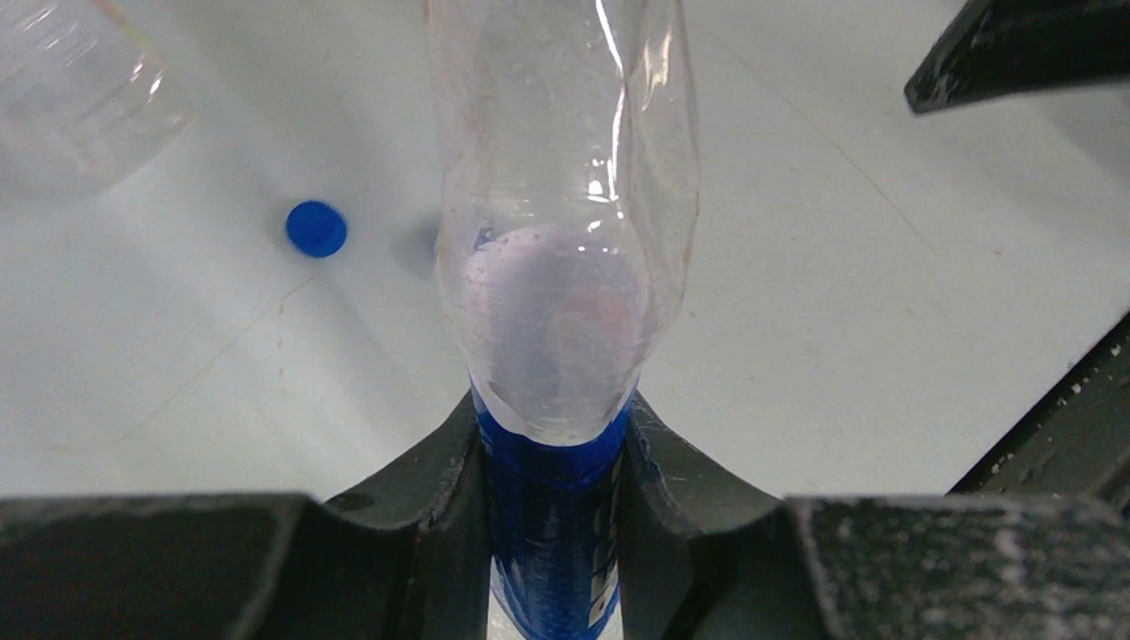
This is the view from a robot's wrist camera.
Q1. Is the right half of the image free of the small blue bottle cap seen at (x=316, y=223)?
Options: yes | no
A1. yes

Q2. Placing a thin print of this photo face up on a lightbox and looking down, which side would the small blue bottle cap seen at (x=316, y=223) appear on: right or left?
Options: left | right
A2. left

